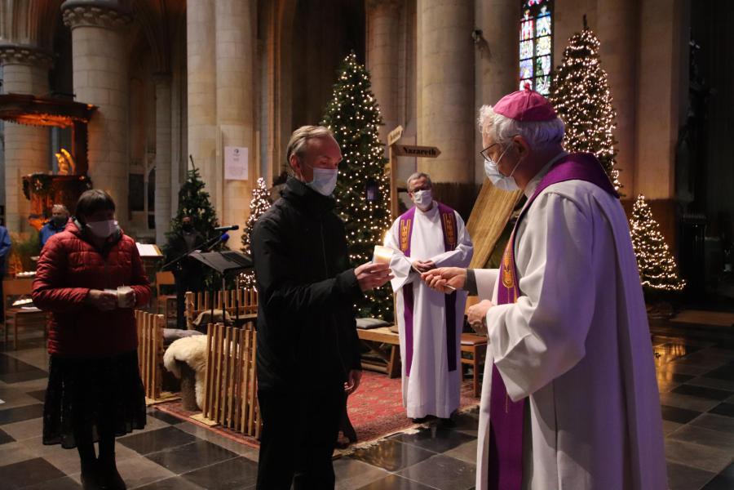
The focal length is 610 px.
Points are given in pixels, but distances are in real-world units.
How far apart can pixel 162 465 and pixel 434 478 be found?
6.57ft

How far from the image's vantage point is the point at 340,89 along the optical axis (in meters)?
9.52

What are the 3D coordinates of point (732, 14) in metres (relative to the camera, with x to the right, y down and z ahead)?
(11.50, -7.24, 19.28)

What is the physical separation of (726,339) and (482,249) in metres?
4.45

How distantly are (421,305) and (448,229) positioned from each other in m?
0.78

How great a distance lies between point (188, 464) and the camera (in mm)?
4570

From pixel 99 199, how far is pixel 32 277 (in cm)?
841

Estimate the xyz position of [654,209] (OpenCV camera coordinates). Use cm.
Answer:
(646, -80, 1377)

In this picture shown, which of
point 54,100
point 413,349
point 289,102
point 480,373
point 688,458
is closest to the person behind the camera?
point 688,458

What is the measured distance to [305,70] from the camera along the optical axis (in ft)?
74.7

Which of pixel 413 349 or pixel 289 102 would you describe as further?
pixel 289 102

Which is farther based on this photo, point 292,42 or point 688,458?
point 292,42

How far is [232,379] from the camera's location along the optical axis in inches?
206

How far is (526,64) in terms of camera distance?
1942cm

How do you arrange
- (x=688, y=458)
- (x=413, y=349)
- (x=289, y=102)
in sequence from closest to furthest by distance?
(x=688, y=458), (x=413, y=349), (x=289, y=102)

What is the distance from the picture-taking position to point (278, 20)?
20.0 metres

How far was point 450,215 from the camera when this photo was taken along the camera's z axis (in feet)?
19.4

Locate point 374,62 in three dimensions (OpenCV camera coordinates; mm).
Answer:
(245, -5773, 19422)

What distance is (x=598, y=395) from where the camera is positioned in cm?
197

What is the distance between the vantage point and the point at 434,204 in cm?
593

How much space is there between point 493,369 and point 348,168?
737cm

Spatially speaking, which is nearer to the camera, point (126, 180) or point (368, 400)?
point (368, 400)

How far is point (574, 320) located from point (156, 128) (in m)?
28.8
